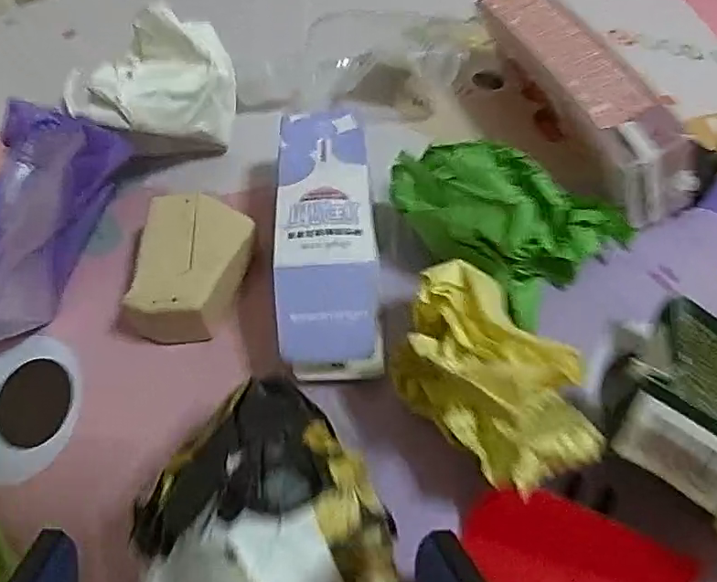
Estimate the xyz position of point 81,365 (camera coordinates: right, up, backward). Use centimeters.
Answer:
(-11.3, -2.9, -20.9)

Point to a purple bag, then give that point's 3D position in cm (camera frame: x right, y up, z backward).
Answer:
(26, 236), at (-12.1, 2.5, -18.2)

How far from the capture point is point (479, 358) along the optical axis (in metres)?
0.17

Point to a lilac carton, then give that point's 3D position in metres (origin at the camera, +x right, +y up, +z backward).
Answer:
(327, 245), at (-0.010, 0.016, -0.191)

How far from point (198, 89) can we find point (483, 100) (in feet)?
0.49

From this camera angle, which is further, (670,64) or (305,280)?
(670,64)

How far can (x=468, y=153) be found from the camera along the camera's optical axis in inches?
8.51

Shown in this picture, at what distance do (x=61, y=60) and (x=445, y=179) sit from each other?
0.32 meters

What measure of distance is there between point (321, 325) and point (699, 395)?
0.13m

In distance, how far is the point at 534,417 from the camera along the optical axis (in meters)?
0.16

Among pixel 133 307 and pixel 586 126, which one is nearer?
pixel 133 307

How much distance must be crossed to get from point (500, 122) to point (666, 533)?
20.6cm

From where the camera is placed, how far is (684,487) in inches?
5.37

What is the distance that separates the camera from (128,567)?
164 millimetres

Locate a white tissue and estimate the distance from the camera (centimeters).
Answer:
(172,71), 23.3 centimeters

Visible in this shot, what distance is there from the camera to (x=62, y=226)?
0.20 m

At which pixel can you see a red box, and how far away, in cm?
(565,574), 15.2 cm

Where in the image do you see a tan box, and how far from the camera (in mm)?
(190, 272), 202 mm

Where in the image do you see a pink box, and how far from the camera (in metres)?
(583,80), 0.222 metres

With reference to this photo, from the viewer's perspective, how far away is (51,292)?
214 mm

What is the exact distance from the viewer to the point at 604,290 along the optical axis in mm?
223

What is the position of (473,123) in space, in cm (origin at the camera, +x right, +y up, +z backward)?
(6.1, 8.7, -27.9)

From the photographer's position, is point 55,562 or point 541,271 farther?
point 541,271
